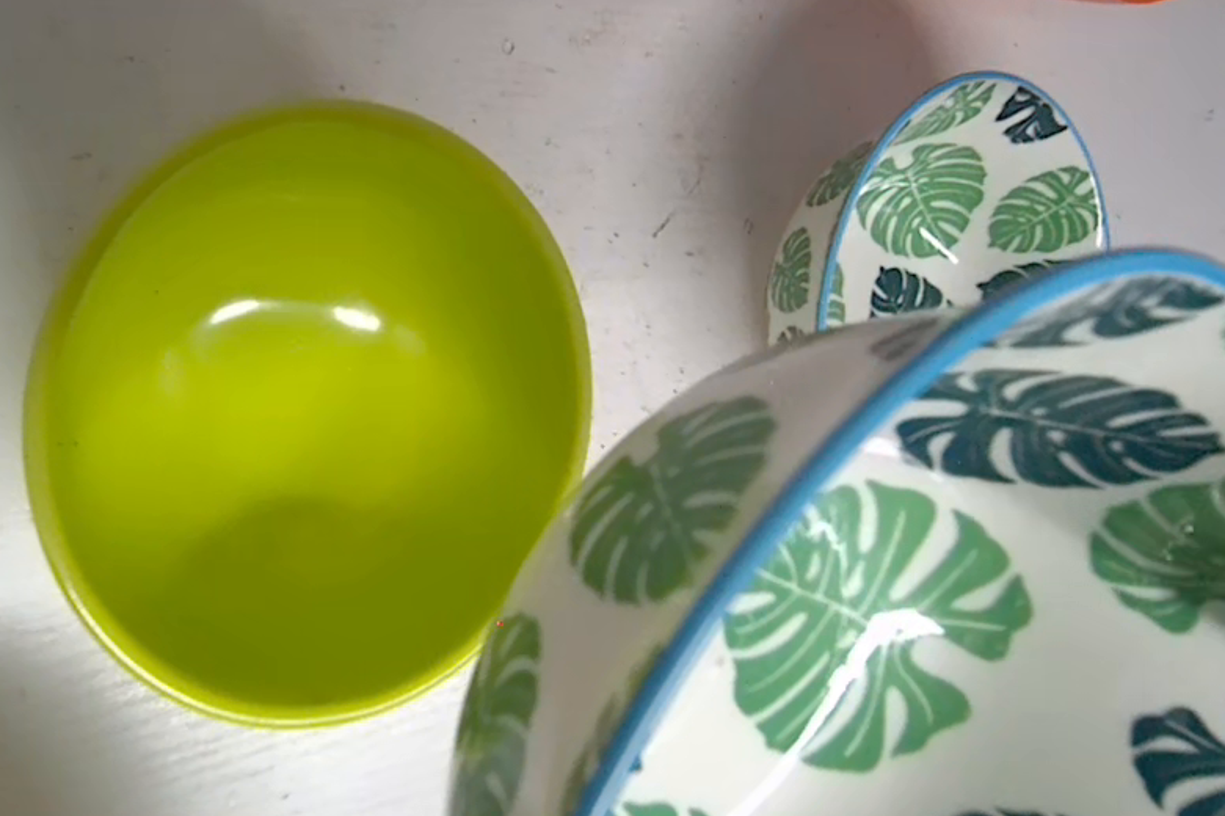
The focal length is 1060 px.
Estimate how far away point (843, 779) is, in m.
0.154
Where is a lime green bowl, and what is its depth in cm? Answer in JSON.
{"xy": [312, 353], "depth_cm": 24.0}
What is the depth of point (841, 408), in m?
0.082
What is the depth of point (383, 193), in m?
0.212
